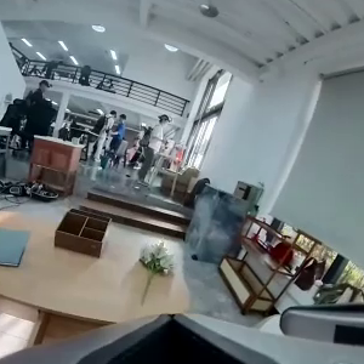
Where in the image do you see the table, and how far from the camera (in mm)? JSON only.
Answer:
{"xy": [58, 271], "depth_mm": 467}

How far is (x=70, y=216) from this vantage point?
671 millimetres

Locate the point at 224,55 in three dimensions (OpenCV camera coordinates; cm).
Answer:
(63.4, -191.3, 257.4)

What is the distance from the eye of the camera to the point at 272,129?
2.216 metres

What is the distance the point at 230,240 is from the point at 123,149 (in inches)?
147.91

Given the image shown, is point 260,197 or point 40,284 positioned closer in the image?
point 40,284

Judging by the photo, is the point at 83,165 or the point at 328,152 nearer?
the point at 328,152

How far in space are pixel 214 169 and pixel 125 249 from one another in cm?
281.1

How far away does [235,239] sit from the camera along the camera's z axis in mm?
1885

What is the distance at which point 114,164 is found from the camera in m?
4.500

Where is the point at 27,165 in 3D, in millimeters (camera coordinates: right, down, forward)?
(-2365, -365, 2326)

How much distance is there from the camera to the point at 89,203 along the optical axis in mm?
2168

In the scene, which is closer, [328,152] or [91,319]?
[91,319]

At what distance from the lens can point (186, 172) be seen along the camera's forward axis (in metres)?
3.913

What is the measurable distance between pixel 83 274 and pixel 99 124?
4.841 meters

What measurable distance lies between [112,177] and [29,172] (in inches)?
63.67

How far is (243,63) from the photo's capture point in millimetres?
2648

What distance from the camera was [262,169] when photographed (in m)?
2.169
